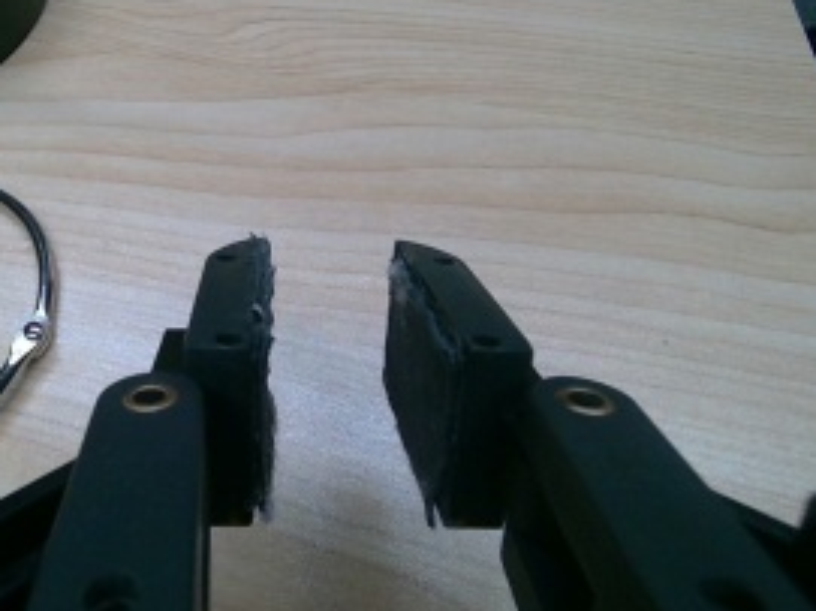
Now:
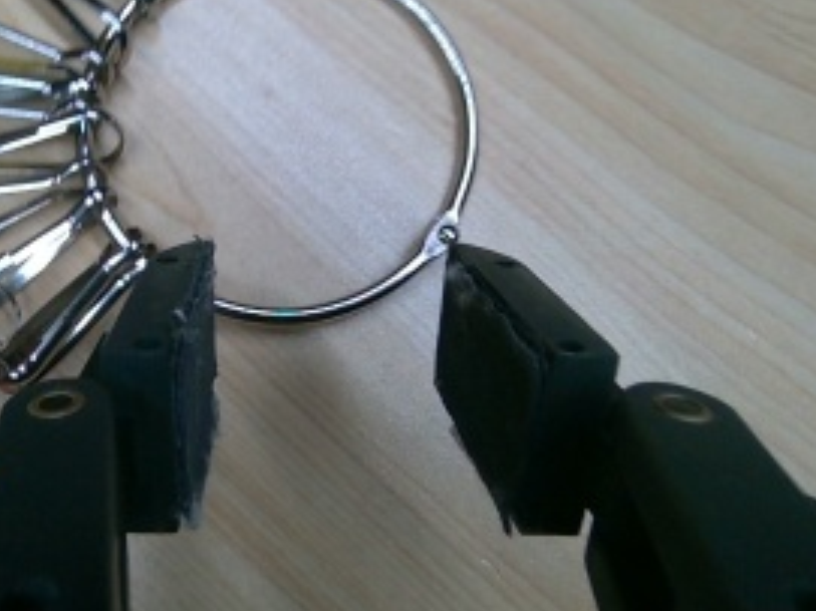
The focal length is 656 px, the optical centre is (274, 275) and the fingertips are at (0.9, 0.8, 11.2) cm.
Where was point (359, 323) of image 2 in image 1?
out of view
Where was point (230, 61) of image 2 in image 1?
out of view
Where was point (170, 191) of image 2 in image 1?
out of view
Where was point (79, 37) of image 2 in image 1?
out of view
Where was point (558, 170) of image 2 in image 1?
[137, 238]
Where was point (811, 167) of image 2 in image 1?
[355, 138]
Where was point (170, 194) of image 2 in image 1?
out of view
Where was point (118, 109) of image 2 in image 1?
out of view
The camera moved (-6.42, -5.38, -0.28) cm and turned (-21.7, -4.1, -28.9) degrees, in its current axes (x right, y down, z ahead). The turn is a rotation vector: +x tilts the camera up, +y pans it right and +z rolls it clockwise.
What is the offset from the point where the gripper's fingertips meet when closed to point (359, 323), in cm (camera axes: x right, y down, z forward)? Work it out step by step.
Match in image 1: out of view, so can't triangulate
Depth ≈ 13.6 cm
Right of the camera = (x - centre x) × depth / focal length = (359 - 274) × 13.6 / 656 = 1.8 cm
Down from the camera = (y - centre y) × depth / focal length = (323 - 275) × 13.6 / 656 = 1.0 cm
Offset = (right, down, depth) - fingertips = (1.8, 1.0, 13.6) - (0.9, 0.8, 11.2) = (0.9, 0.2, 2.4) cm
Between the fingers? no
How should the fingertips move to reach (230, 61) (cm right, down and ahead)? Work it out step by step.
Match in image 1: out of view, so can't triangulate
Depth ≈ 14.5 cm
Right of the camera = (x - centre x) × depth / focal length = (230 - 274) × 14.5 / 656 = -1.0 cm
Down from the camera = (y - centre y) × depth / focal length = (61 - 275) × 14.5 / 656 = -4.7 cm
Offset = (right, down, depth) - fingertips = (-1.0, -4.7, 14.5) - (0.9, 0.8, 11.2) = (-1.9, -5.5, 3.3) cm
Between the fingers? no
